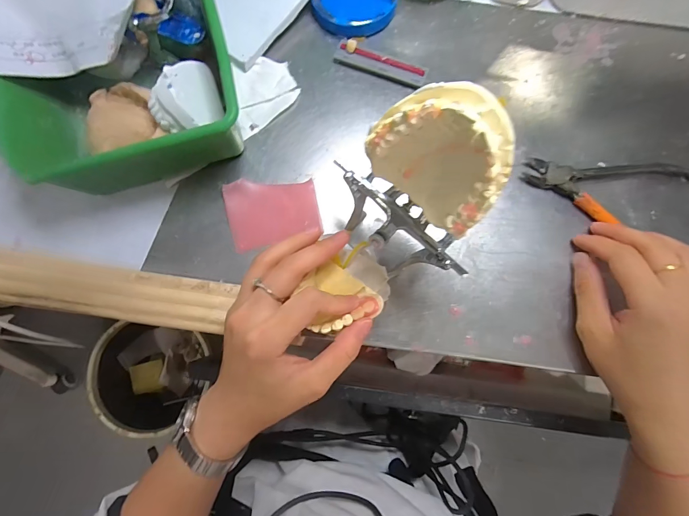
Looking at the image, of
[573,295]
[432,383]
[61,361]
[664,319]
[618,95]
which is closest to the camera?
[664,319]

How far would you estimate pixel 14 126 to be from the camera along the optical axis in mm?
235

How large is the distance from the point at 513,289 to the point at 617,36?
25.7 cm

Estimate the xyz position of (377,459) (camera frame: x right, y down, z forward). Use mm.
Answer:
(41, 248, 425)

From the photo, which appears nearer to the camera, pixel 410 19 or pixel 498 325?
pixel 498 325

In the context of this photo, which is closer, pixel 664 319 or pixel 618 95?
pixel 664 319

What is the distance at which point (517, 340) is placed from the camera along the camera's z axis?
0.899 ft

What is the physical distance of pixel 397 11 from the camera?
324mm

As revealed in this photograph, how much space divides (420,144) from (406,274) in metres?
0.141

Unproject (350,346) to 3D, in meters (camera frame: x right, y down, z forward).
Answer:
(0.004, 0.061, 0.236)

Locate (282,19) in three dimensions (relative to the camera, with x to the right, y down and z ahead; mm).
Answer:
(-54, -209, 303)

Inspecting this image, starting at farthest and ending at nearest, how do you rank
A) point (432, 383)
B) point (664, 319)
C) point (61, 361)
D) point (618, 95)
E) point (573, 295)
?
point (61, 361), point (432, 383), point (618, 95), point (573, 295), point (664, 319)

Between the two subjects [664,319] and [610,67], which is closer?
[664,319]

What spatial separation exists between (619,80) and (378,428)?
1.565 ft

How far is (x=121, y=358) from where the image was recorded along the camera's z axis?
0.831 m

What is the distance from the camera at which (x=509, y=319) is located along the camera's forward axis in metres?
0.278

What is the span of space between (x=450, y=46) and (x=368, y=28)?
7.7 cm

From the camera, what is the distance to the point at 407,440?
466 millimetres

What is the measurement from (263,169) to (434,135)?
18.2 cm

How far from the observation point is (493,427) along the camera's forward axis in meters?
1.105

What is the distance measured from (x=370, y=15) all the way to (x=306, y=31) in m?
0.061

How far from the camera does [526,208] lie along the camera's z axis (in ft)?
0.953

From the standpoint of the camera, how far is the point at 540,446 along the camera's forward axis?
1014 millimetres
